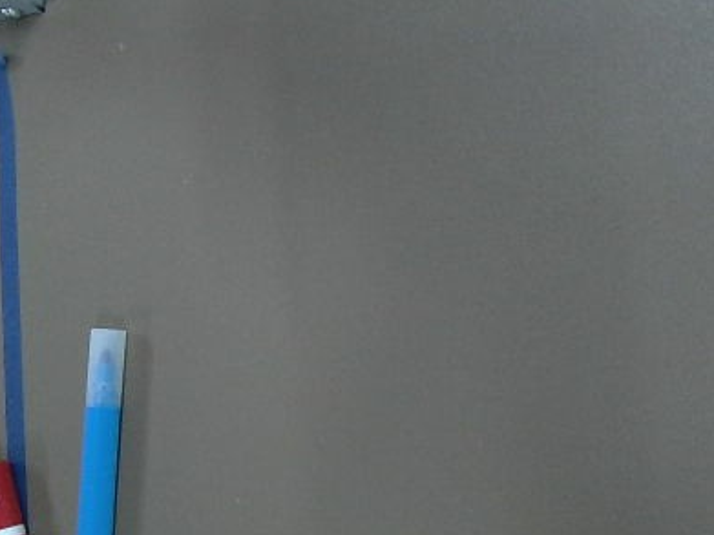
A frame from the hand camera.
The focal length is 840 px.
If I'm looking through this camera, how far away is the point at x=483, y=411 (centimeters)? Looks like 34.2 centimeters.
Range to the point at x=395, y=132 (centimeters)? Somewhere near 37.0 centimeters.
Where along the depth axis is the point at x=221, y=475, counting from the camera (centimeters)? I'd say 37.6 centimeters.
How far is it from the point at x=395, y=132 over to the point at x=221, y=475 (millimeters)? Looks like 170 millimeters.
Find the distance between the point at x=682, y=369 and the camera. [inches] 12.6 inches, roughly.
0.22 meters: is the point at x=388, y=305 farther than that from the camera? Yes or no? yes
